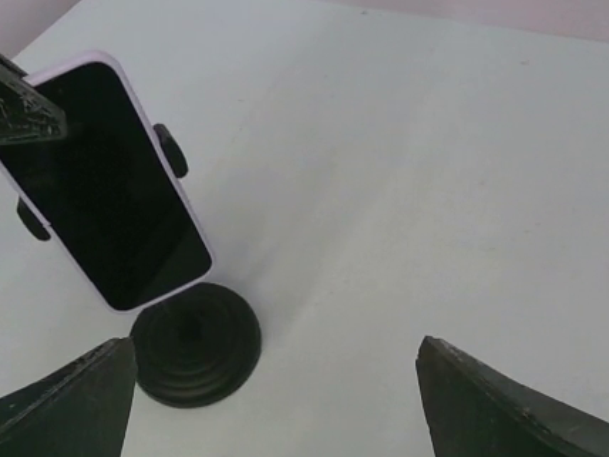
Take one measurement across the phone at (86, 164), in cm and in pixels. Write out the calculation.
Actual size ≈ 13.9 cm
Edge pixels: (40, 78), (158, 297)
Size in pixels = √((158 − 40)² + (297 − 78)²) = 249 px
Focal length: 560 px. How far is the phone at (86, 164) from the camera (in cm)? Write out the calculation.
Distance = focal length × actual size ÷ size in pixels = 560 × 13.9 ÷ 249 = 31.3 cm
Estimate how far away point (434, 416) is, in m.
0.135
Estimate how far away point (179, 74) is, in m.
0.703
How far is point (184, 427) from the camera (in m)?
0.438
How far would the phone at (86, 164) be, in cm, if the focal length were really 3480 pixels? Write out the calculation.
Distance = focal length × actual size ÷ size in pixels = 3480 × 13.9 ÷ 249 = 194.3 cm
